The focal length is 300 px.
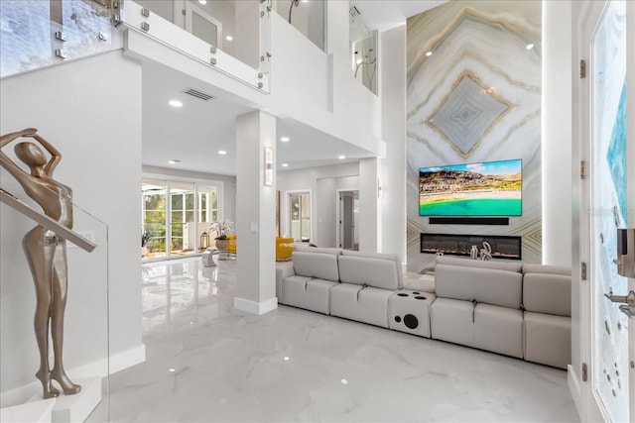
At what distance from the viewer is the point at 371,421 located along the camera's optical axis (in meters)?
1.89

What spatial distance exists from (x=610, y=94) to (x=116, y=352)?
12.3ft

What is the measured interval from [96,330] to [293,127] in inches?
140

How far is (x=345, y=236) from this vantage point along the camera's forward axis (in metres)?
9.75

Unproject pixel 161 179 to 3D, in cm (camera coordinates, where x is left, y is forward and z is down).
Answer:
(452, 859, -92)

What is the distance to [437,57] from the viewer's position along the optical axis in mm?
6598

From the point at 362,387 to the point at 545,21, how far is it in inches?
278

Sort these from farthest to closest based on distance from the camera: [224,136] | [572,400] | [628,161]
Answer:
[224,136]
[572,400]
[628,161]

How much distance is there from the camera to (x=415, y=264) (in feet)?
22.2

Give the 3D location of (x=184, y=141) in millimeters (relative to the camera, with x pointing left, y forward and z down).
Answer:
(2565, 5707, -1354)

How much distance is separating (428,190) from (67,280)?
6332 mm

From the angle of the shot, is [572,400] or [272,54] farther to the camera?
[272,54]

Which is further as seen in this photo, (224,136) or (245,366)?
(224,136)

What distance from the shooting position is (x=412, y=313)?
10.3 feet

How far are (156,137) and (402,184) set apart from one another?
5326mm

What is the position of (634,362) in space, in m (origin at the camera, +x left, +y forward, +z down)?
(-1.18, 1.10, 0.56)

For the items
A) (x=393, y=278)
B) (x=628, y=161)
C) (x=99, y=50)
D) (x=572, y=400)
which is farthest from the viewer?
(x=393, y=278)

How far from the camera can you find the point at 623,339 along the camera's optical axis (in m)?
1.33

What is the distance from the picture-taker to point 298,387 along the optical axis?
7.41ft

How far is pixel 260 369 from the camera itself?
2.53m

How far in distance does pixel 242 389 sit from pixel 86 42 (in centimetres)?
301

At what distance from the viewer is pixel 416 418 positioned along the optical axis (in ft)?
6.29
